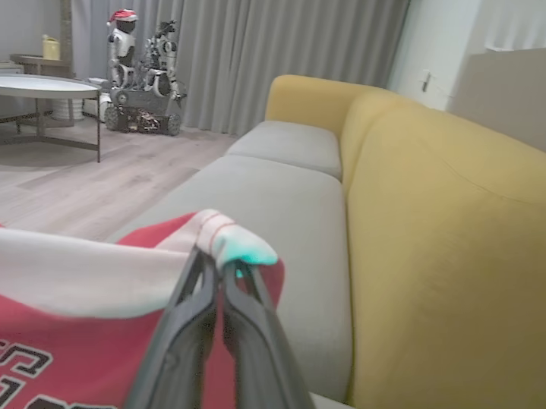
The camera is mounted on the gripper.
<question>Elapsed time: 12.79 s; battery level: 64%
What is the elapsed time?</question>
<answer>12.79 s</answer>
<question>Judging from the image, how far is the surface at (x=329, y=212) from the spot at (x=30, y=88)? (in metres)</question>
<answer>1.73 m.</answer>
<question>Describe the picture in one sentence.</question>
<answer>A gripper holds a red and white garment beside a yellow sofa with grey cushions, with a table and a wheeled robot wearing a red and white hat in the background.</answer>
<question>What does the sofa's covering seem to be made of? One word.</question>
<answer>Fabric</answer>
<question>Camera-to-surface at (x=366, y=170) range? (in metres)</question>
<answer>1.21 m.</answer>
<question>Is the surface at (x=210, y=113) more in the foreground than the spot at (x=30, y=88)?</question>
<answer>No.</answer>
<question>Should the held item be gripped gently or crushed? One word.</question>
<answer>Gently</answer>
